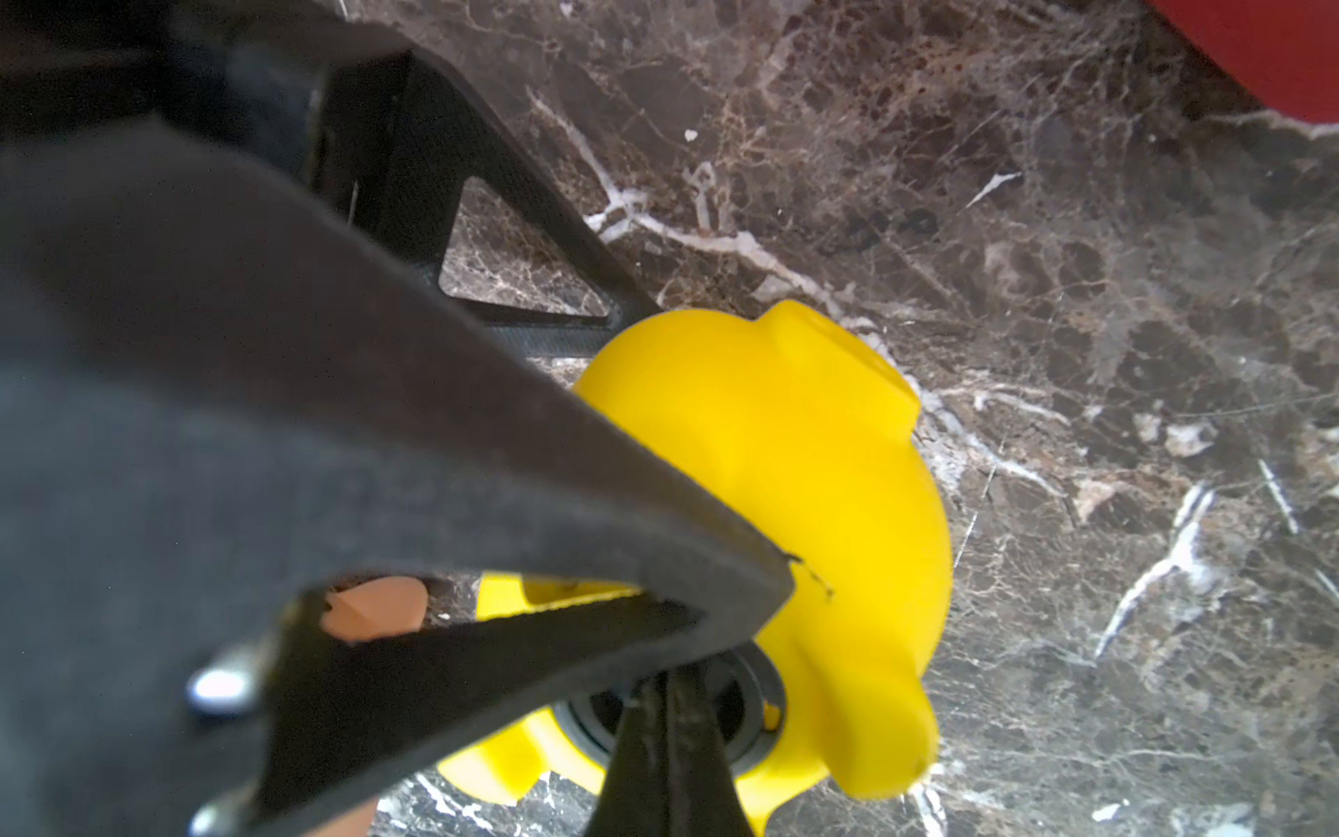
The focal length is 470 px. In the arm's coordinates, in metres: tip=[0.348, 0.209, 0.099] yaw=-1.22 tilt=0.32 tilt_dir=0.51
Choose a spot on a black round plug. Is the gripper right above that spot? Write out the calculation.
Black round plug: pixel (756, 697)
Where the gripper would land: (682, 520)
Offset right in the image ≈ 0.016 m
Offset up in the image ≈ 0.006 m, after correcting for the viewing angle (in raw pixels, the point is below the landing spot)
Image right, in the arm's axes = (cos(yaw), sin(yaw)) = (cos(-1.22), sin(-1.22)) = (0.344, -0.939)
Image up, in the arm's axes = (-sin(yaw), cos(yaw)) = (0.939, 0.344)
Move = offset right × image right + offset up × image up = 0.016 × (0.344, -0.939) + 0.006 × (0.939, 0.344) = (0.011, -0.013) m
Target = tip + move = (0.348, 0.209) + (0.011, -0.013) = (0.359, 0.196) m
Distance to move = √(0.011² + (-0.013)²) = 0.017 m
Lined up (within 0.02 m)? 0.017 < 0.02, so yes
